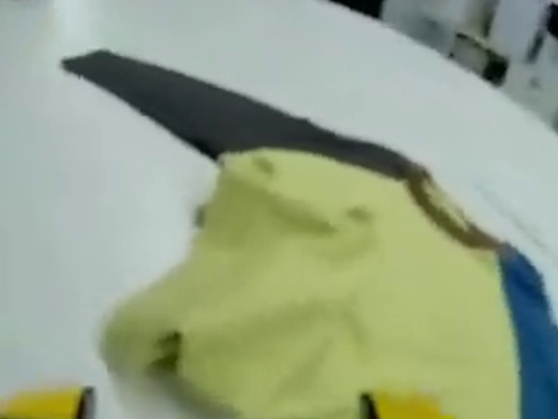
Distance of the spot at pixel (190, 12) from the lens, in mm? 785 mm.
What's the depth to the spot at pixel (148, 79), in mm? Roughly 448 mm from the viewpoint.
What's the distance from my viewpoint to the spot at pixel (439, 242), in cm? It's about 31.9 cm away.
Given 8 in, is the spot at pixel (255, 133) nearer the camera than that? No
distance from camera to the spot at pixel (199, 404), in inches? About 6.9 in from the camera.
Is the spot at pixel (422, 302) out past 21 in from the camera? No
